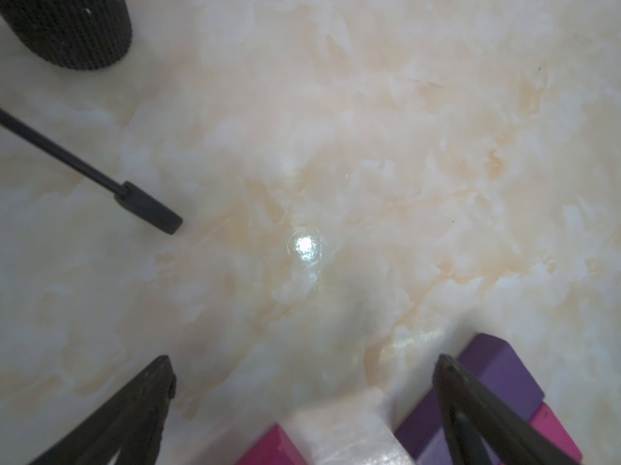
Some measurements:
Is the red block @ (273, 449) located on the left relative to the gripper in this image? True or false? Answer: True.
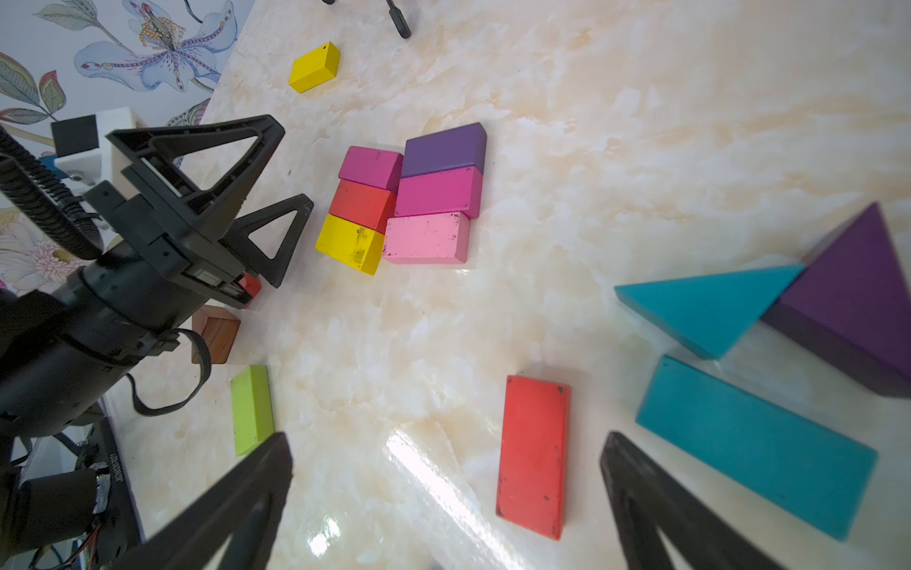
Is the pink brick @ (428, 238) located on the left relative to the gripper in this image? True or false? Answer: True.
